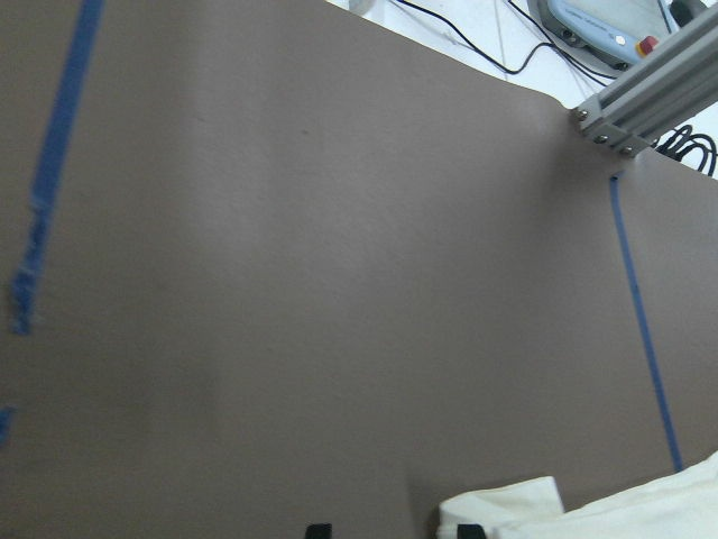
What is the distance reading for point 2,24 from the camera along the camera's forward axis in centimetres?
24.8

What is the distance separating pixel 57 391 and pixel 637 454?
33.9 centimetres

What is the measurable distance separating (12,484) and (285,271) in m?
0.143

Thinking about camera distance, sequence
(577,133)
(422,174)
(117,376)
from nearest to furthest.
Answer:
(117,376)
(422,174)
(577,133)

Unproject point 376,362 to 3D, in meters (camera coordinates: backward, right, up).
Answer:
(-0.277, 0.009, -0.047)

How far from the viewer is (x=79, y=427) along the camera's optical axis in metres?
0.204

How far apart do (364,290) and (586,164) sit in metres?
0.261

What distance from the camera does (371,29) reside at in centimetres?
37.4

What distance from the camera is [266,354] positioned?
0.820ft

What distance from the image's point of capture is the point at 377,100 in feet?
1.148

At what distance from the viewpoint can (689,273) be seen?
0.454 meters

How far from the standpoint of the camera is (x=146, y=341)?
22.7 centimetres

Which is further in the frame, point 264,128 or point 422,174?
point 422,174

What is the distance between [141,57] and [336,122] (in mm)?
114

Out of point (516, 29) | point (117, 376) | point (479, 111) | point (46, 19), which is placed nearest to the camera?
point (117, 376)

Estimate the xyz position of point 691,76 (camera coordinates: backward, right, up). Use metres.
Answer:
(-0.382, 0.244, 0.144)

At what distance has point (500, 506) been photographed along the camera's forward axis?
276 mm

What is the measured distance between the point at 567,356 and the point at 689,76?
22.9 cm

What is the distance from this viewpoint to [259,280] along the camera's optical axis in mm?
263

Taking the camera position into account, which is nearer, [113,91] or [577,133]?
[113,91]

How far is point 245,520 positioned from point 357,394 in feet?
0.255

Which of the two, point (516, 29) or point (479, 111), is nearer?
point (479, 111)

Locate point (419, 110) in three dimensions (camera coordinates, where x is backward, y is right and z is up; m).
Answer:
(-0.366, 0.042, 0.114)
